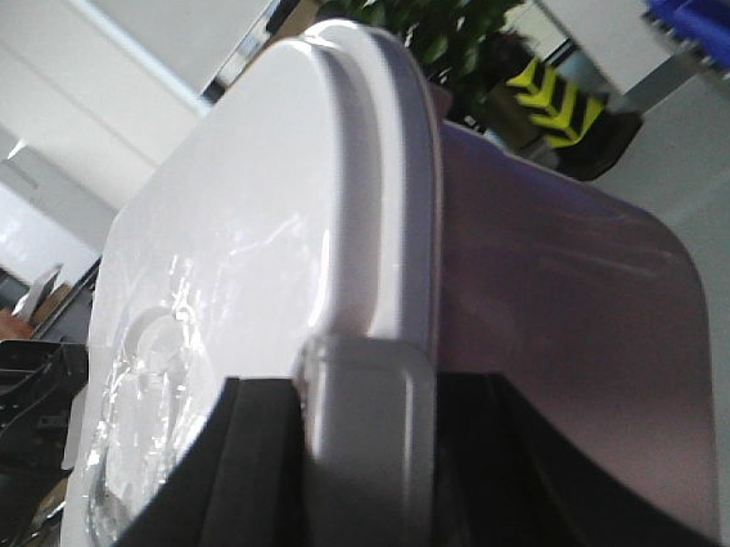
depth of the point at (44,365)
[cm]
Approximately 45.8cm

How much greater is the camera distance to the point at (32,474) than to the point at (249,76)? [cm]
Approximately 23.1cm

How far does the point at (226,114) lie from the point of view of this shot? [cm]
Approximately 22.0cm

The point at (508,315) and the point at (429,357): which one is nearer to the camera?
The point at (429,357)

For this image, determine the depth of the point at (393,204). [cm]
Approximately 12.0cm

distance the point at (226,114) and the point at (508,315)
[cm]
Approximately 12.6cm

